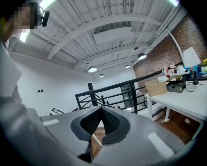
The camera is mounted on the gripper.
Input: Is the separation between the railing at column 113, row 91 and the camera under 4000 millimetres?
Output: no
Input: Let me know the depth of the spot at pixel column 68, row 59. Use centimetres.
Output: ~248.1 centimetres
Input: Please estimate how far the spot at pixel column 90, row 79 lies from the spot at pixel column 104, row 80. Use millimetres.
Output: ~1719 millimetres
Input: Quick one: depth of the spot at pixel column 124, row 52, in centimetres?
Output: ~327.0 centimetres
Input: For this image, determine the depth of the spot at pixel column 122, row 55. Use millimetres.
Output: ~3839 millimetres
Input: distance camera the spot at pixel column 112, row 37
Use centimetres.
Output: ~148.0 centimetres
